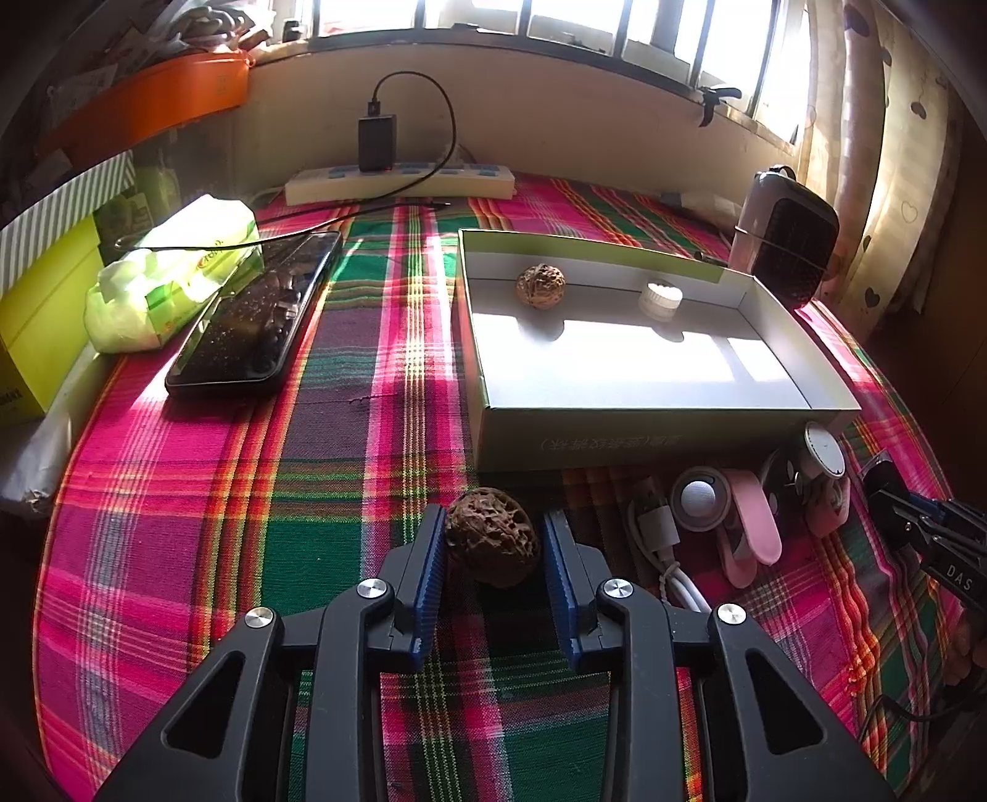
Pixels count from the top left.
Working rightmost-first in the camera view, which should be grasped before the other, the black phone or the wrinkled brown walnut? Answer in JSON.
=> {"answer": "the wrinkled brown walnut"}
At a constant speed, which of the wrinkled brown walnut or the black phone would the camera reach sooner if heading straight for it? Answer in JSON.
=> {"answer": "the wrinkled brown walnut"}
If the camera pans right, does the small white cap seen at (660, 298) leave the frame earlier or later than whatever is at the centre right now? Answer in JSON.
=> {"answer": "later"}
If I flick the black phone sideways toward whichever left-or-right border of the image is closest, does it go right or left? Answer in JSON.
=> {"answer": "left"}
